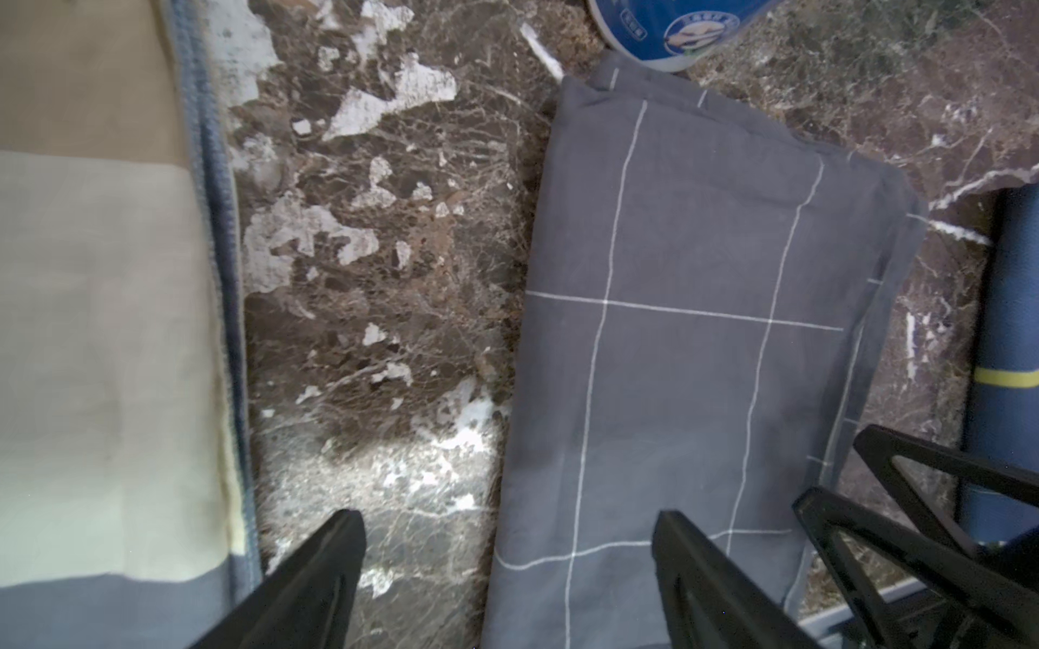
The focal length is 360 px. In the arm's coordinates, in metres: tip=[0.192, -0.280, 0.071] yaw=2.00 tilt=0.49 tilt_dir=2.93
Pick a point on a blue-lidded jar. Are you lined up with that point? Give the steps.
Blue-lidded jar: pixel (662, 32)
Where the gripper would land: (468, 444)
Offset right in the image ≈ 0.067 m
Offset up in the image ≈ 0.143 m
Image right, in the arm's axes = (cos(yaw), sin(yaw)) = (cos(2.00), sin(2.00)) = (-0.416, 0.909)
Image up, in the arm's axes = (-sin(yaw), cos(yaw)) = (-0.909, -0.416)
Move = offset right × image right + offset up × image up = 0.067 × (-0.416, 0.909) + 0.143 × (-0.909, -0.416) = (-0.158, 0.001) m
Target = tip + move = (0.192, -0.280) + (-0.158, 0.001) = (0.034, -0.279) m
Length of the move = √((-0.158)² + 0.001²) = 0.158 m
Lined up (within 0.02 m)? 0.158 ≥ 0.02, so no
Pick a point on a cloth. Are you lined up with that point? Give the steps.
Cloth: pixel (723, 249)
Where the gripper would land: (468, 444)
Offset right in the image ≈ 0.097 m
Offset up in the image ≈ 0.072 m
Image right, in the arm's axes = (cos(yaw), sin(yaw)) = (cos(2.00), sin(2.00)) = (-0.416, 0.909)
Image up, in the arm's axes = (-sin(yaw), cos(yaw)) = (-0.909, -0.416)
Move = offset right × image right + offset up × image up = 0.097 × (-0.416, 0.909) + 0.072 × (-0.909, -0.416) = (-0.106, 0.058) m
Target = tip + move = (0.192, -0.280) + (-0.106, 0.058) = (0.086, -0.222) m
Length of the move = √((-0.106)² + 0.058²) = 0.121 m
Lined up (within 0.02 m)? 0.121 ≥ 0.02, so no
